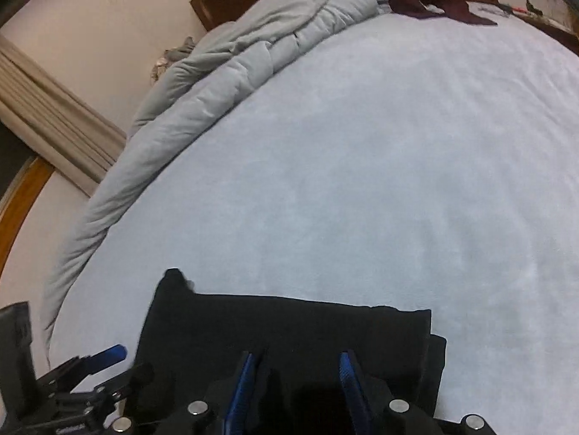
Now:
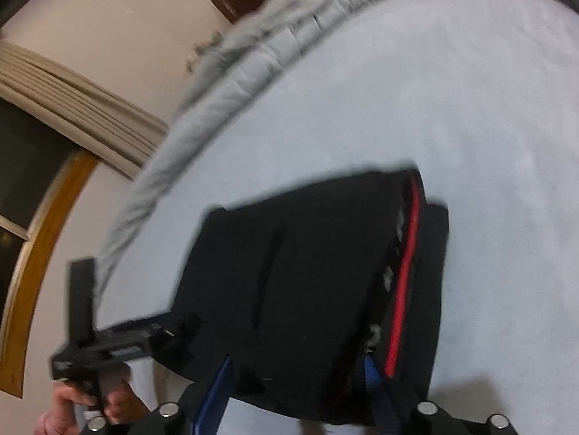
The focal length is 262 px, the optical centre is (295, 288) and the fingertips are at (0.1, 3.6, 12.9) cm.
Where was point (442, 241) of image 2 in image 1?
[439, 367]
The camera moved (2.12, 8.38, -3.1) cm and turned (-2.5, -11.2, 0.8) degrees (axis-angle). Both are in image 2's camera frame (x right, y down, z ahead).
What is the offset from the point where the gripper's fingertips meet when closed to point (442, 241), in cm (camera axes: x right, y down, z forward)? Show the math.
Same point in image 1: (439, 367)
Lens distortion: too large to triangulate
Depth ≈ 16.0 cm
Right of the camera ≈ 10.2 cm
Down from the camera ≈ -3.3 cm
From the fingertips = (right, down, depth) − fingertips = (10.2, -3.3, 16.0) − (0.1, 3.6, 12.9) = (10.1, -6.9, 3.1) cm
Between the fingers? no
